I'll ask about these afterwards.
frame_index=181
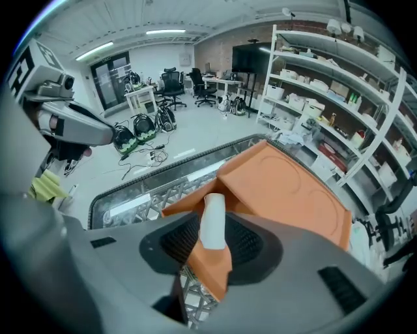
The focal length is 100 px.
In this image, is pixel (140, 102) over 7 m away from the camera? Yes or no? no
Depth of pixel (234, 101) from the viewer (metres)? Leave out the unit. 2.13
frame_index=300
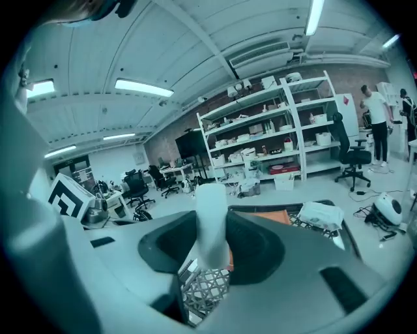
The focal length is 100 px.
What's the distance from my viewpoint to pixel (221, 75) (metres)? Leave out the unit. 2.15
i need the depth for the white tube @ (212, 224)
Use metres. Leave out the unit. 0.09
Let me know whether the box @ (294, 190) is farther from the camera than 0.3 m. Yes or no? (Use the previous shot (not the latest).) no
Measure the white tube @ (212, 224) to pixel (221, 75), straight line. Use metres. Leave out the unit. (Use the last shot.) 3.21
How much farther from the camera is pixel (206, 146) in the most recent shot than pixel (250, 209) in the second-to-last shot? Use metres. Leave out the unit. 2.31
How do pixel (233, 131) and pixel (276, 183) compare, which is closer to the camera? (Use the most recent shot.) pixel (276, 183)
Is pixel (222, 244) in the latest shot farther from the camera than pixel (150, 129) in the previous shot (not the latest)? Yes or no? no
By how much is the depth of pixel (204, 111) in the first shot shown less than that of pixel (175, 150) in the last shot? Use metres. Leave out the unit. 1.54
